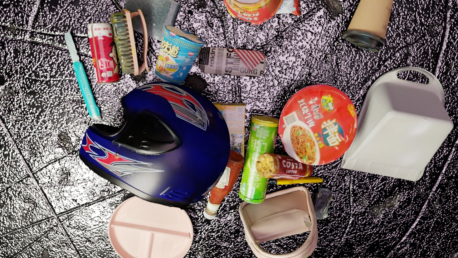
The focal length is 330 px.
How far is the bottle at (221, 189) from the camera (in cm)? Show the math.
Edges: (239, 153), (207, 219)
Actual size ≈ 18.6 cm
Size in pixels = √((239 − 207)² + (219 − 153)²) = 73 px
Distance from the camera = focal length × actual size / size in pixels = 330 × 18.6 / 73 = 84.1 cm
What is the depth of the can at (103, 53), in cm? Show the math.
Edges: (98, 22), (108, 82)
Actual size ≈ 14.0 cm
Size in pixels = √((108 − 98)² + (82 − 22)²) = 61 px
Distance from the camera = focal length × actual size / size in pixels = 330 × 14.0 / 61 = 75.7 cm
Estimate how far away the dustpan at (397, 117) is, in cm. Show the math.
Edges: (426, 70), (386, 176)
Actual size ≈ 29.1 cm
Size in pixels = √((426 − 386)² + (176 − 70)²) = 113 px
Distance from the camera = focal length × actual size / size in pixels = 330 × 29.1 / 113 = 85.0 cm
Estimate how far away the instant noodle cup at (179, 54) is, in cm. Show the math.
Edges: (184, 30), (171, 82)
Actual size ≈ 12.2 cm
Size in pixels = √((184 − 171)² + (82 − 30)²) = 54 px
Distance from the camera = focal length × actual size / size in pixels = 330 × 12.2 / 54 = 74.6 cm
